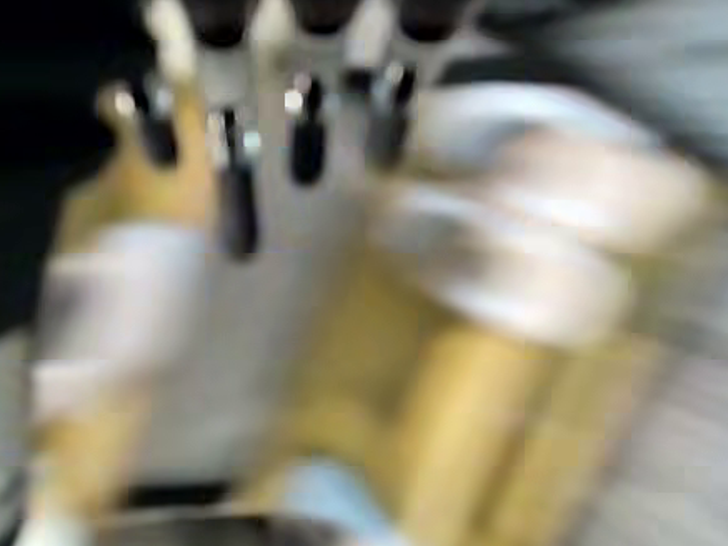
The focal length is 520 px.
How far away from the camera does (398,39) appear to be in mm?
103

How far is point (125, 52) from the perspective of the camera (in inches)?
2.50

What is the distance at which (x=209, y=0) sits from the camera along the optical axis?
0.075m

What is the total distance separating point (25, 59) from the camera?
5.8 centimetres

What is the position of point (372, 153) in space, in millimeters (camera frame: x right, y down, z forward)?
(2, -31, 137)

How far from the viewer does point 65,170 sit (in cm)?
7.2

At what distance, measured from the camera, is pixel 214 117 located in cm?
11.1

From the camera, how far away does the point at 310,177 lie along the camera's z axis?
144 millimetres

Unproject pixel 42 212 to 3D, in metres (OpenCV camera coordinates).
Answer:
(-0.050, -0.010, 0.076)

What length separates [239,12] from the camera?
0.082m

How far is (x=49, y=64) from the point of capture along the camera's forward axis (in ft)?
0.195

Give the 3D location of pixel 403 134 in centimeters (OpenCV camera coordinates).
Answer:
(1.0, -3.5, 13.2)
